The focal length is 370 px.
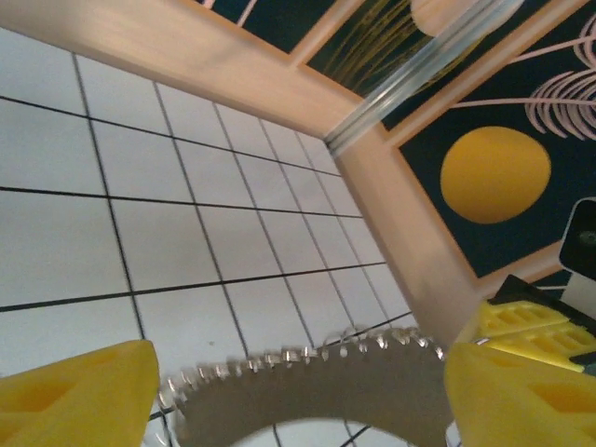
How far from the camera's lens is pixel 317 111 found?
75.6cm

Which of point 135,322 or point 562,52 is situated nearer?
point 135,322

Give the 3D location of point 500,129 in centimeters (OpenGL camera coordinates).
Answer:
(36.9, 17.3, -65.9)

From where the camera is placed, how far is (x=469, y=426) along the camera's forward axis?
80mm

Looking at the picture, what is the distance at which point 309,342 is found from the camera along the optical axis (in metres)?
0.439

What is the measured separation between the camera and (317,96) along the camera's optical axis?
714 millimetres

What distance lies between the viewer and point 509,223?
64.7cm

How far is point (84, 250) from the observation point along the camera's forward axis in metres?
0.307

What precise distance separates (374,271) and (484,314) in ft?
1.564

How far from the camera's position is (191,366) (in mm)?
319

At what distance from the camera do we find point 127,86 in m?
0.453

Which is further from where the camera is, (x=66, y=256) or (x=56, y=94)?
(x=56, y=94)

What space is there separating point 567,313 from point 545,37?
2.056 ft

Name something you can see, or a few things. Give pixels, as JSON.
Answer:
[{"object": "keyring", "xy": [307, 396]}]

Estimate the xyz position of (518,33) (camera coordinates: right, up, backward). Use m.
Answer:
(0.392, 0.340, -0.643)

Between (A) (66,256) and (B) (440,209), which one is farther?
(B) (440,209)

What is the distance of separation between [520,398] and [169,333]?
0.998ft

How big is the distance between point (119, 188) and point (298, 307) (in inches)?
9.65
